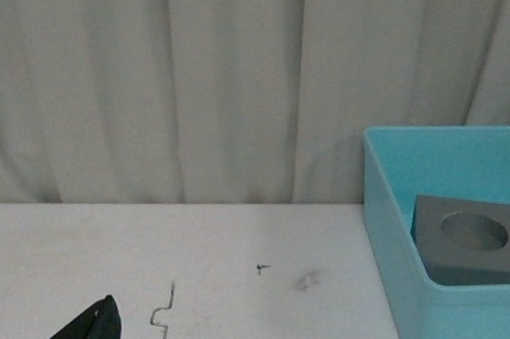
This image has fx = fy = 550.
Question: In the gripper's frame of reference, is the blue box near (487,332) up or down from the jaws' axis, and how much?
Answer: down 7.7 in

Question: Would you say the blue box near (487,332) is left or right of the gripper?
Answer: right

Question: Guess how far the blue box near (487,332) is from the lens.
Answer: approx. 14.3 in

